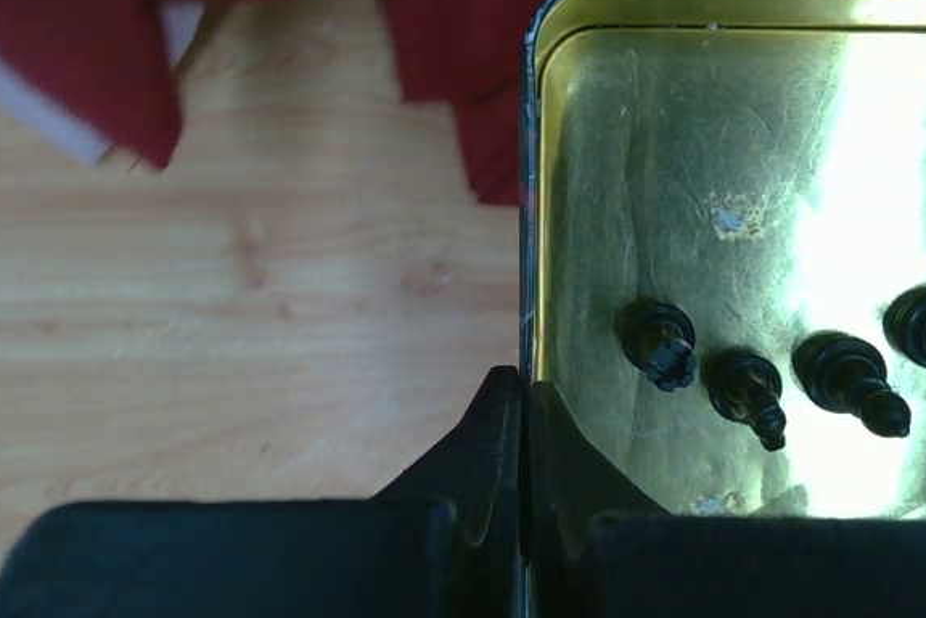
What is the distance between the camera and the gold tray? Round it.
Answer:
Close to 0.16 m.
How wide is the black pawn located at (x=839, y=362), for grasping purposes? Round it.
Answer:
0.02 m or so.
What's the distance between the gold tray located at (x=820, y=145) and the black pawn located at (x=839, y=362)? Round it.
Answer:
~0.05 m
